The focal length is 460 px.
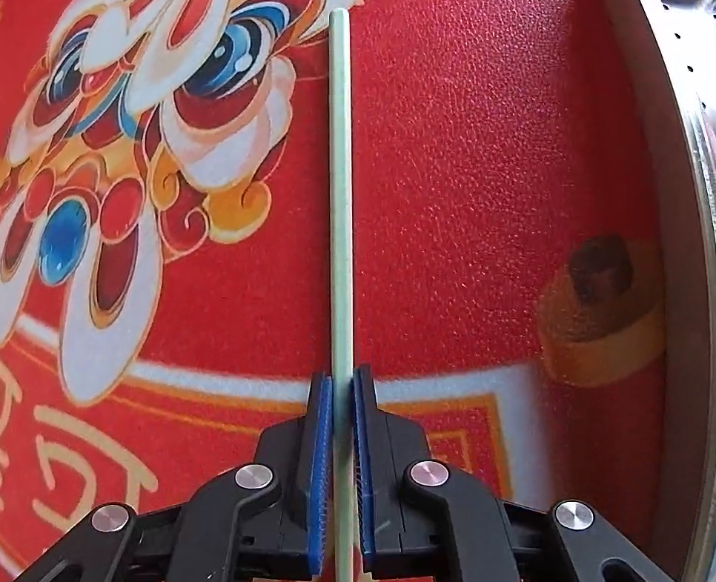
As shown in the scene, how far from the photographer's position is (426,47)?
0.143 meters

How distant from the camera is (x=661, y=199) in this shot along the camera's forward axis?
11.0cm

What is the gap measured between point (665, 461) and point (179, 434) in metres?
0.148

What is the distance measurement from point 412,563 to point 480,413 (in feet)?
0.196

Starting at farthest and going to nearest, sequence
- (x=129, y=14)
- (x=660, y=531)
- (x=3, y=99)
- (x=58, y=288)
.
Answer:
1. (x=3, y=99)
2. (x=129, y=14)
3. (x=58, y=288)
4. (x=660, y=531)

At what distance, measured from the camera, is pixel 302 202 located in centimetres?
14.3

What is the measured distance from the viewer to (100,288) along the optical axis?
15.8 cm

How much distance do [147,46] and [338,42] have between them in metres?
0.102

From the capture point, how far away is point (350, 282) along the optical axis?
0.133 meters

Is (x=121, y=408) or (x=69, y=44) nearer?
(x=121, y=408)

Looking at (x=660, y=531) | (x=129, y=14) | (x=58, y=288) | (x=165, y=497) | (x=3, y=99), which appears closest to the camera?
(x=660, y=531)

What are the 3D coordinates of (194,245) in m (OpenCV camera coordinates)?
(-0.056, -0.016, 0.150)

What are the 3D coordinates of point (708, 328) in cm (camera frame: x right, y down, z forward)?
(7.2, 0.8, 7.4)

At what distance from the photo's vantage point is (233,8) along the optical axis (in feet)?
0.556

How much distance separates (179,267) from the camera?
0.150 metres

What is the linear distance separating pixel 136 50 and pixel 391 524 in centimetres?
22.1

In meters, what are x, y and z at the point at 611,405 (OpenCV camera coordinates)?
(0.070, 0.032, 0.110)

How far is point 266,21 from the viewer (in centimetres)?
16.3

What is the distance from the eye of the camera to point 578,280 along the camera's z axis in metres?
0.119

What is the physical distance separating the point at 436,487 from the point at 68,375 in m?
0.153

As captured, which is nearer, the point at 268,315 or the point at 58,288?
the point at 268,315

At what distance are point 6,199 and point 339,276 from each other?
0.640 feet

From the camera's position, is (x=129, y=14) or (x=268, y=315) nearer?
(x=268, y=315)
